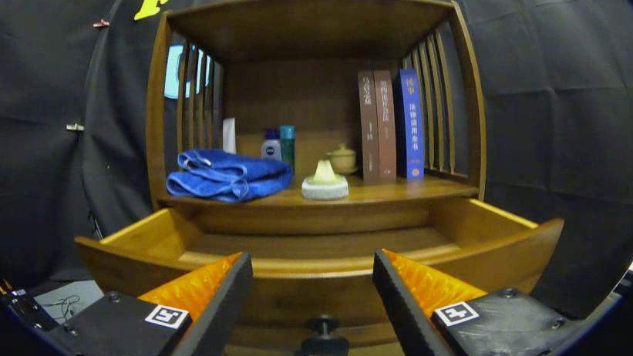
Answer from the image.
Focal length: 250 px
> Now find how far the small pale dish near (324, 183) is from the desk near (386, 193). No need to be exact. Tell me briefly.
Best guess: 10 cm.
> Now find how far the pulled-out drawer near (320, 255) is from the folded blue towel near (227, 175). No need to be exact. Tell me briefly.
Best guess: 21 cm.
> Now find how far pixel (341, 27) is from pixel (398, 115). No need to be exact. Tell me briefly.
Best guess: 25 cm.
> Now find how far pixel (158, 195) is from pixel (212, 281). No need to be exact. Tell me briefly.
Best guess: 33 cm.
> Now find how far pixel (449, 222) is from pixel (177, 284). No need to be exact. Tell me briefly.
Best guess: 43 cm.
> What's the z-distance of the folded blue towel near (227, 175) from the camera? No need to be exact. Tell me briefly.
It's 39 cm away.
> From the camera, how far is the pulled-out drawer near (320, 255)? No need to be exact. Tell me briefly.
Roughly 39 cm from the viewpoint.
